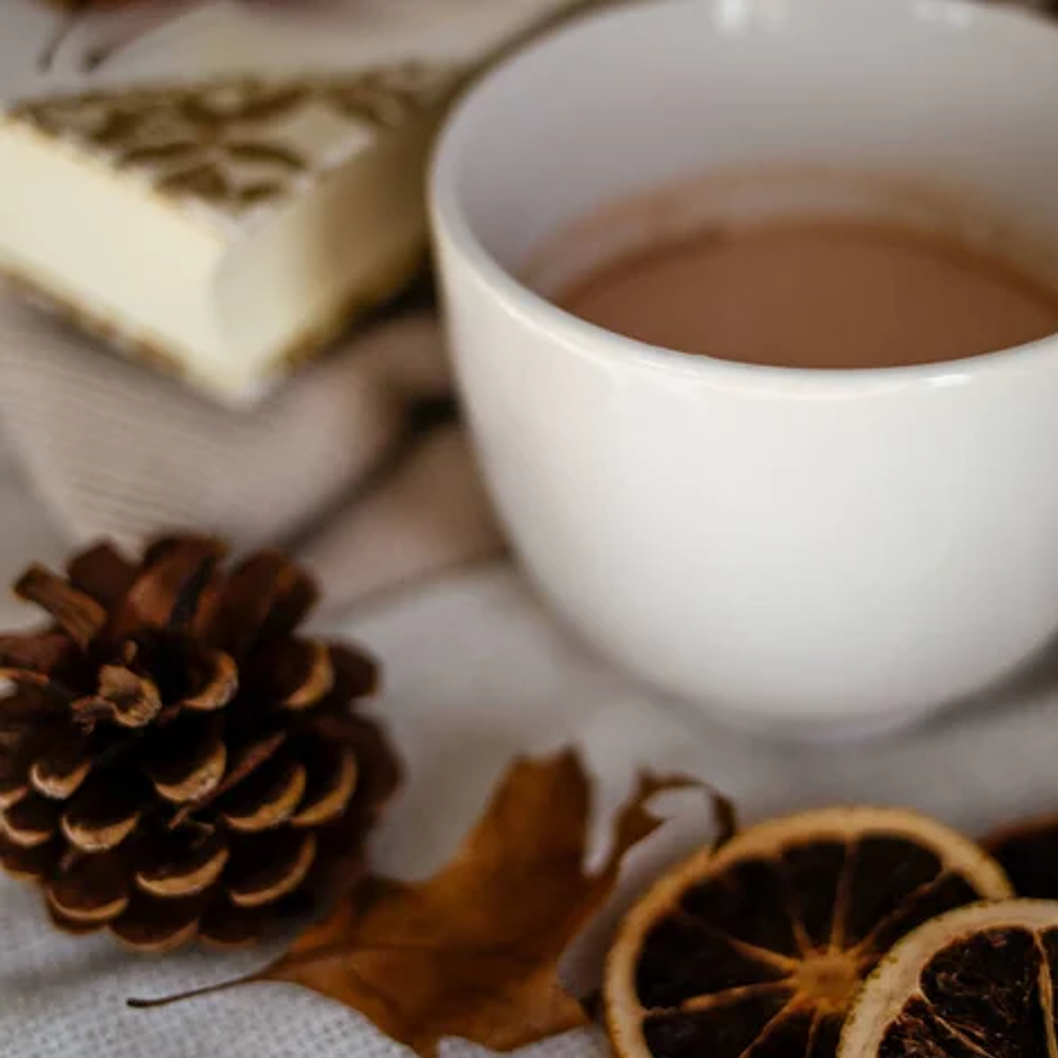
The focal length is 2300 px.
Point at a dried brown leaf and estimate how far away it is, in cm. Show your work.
Position in the image: (479, 917)
Edges: (133, 1002), (699, 782)
Size in pixels = sqrt((699 - 133)^2 + (1002 - 782)^2) = 607 px
Actual size: about 8.3 cm
Distance from the camera = focal length * actual size / size in pixels = 2300 * 8.3 / 607 = 31.4 cm
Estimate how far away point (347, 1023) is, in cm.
30.5
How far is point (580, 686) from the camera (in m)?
0.355
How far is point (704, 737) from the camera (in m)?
0.345
